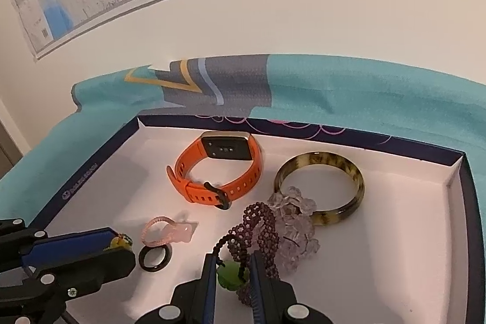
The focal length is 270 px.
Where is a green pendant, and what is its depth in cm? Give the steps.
Pixel: (228, 271)
Edge pixels: (225, 261), (233, 291)
Apparent size = sqrt((233 - 225)^2 + (291 - 261)^2) = 31 px
Physical size ≈ 1.6 cm
Distance = focal length * physical size / apparent size = 270 * 1.6 / 31 = 13.9 cm
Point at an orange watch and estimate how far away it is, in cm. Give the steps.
Pixel: (240, 146)
Edge pixels: (185, 198), (253, 137)
Apparent size = sqrt((253 - 185)^2 + (198 - 137)^2) = 91 px
Physical size ≈ 6.7 cm
Distance = focal length * physical size / apparent size = 270 * 6.7 / 91 = 19.9 cm
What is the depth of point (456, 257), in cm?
11.1
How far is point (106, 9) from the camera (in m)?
0.312
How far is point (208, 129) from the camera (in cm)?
23.1
